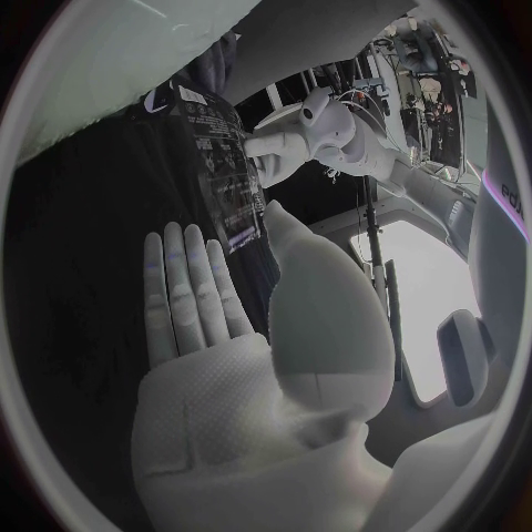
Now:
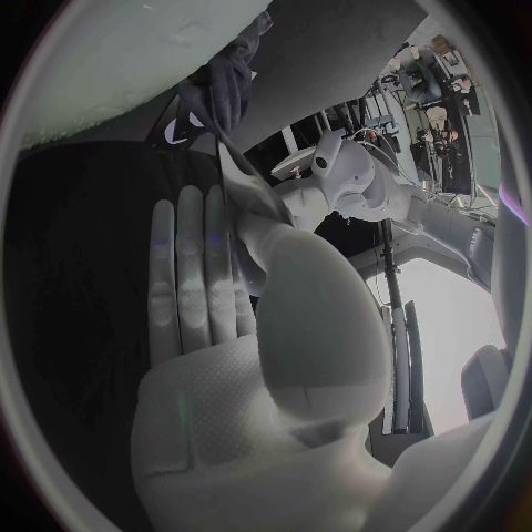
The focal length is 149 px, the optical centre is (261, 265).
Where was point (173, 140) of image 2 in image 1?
[153, 108]
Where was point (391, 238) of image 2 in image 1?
[376, 199]
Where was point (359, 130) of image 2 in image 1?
[347, 91]
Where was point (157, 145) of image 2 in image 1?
[137, 117]
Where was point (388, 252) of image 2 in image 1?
[371, 212]
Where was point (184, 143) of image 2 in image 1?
[164, 110]
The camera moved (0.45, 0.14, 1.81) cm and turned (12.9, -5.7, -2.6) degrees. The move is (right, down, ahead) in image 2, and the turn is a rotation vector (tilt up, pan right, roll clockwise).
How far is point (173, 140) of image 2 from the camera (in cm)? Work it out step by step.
Same point in image 1: (153, 108)
Lens distortion: too large to triangulate
Depth by eye ≈ 24.7 cm
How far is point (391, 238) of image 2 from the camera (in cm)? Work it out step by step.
Same point in image 1: (376, 199)
Lens distortion: too large to triangulate
Depth by eye ≈ 212.5 cm
